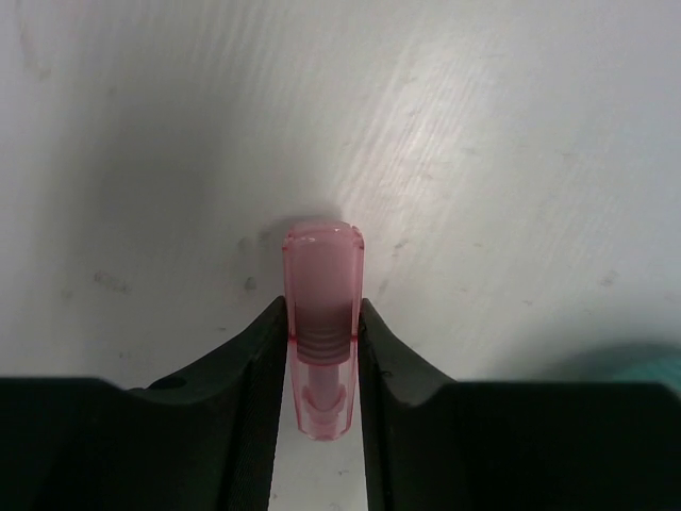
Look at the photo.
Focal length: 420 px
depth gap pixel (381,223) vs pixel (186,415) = 11.0 centimetres
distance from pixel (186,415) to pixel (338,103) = 12.2 centimetres
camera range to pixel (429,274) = 16.6 centimetres
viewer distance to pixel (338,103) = 14.4 centimetres
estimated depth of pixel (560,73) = 14.9 centimetres
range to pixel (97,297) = 15.6 centimetres
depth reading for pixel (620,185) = 16.3 centimetres
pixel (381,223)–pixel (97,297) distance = 11.1 centimetres
